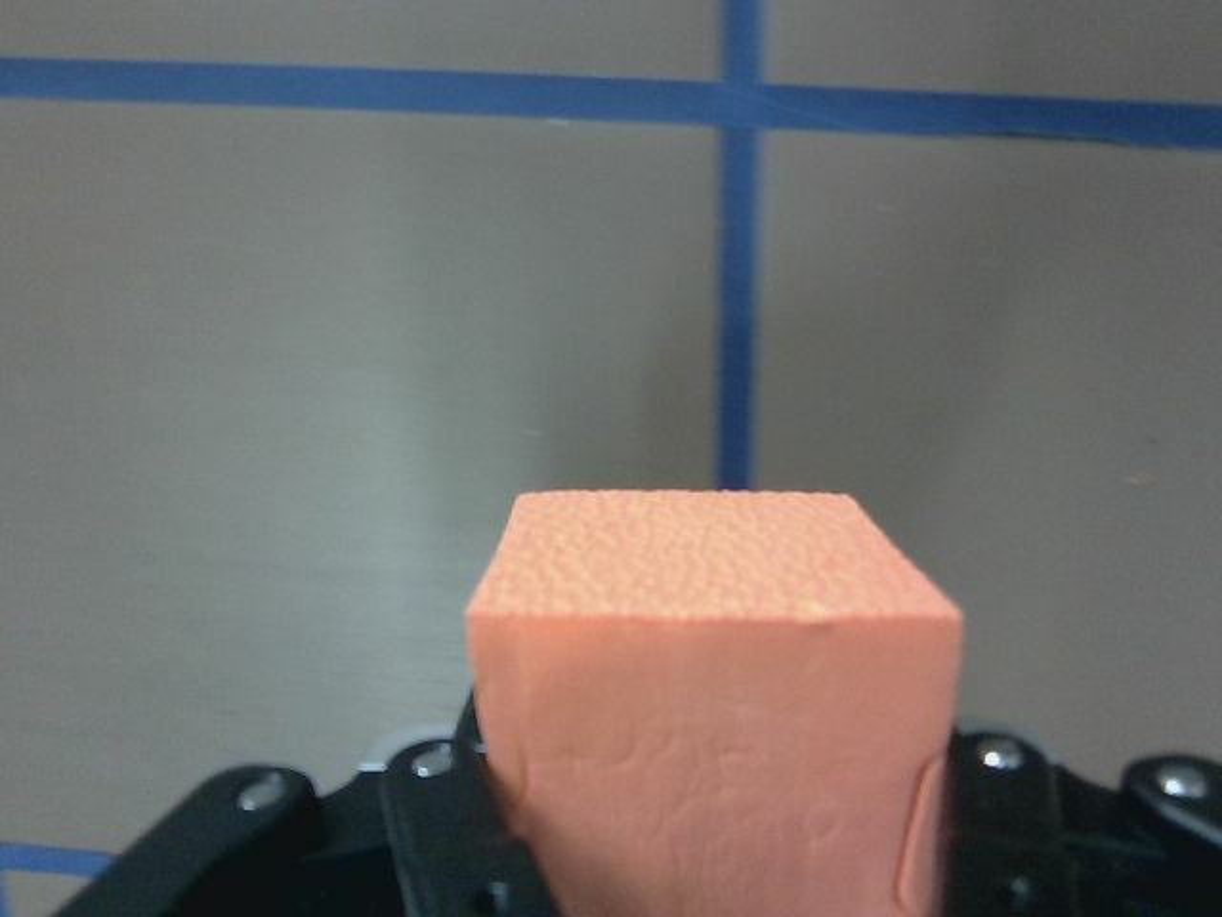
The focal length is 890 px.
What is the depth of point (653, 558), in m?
0.12
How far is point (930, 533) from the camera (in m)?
0.23
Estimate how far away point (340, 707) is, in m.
0.26
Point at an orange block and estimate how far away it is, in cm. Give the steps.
Location: (718, 673)
Edge pixels: (478, 703), (953, 703)
Span in the image = 953 - 478 = 475 px
Physical span ≈ 5.6 cm
Distance from the camera = focal length × physical span / span in the image = 890 × 5.6 / 475 = 10.5 cm
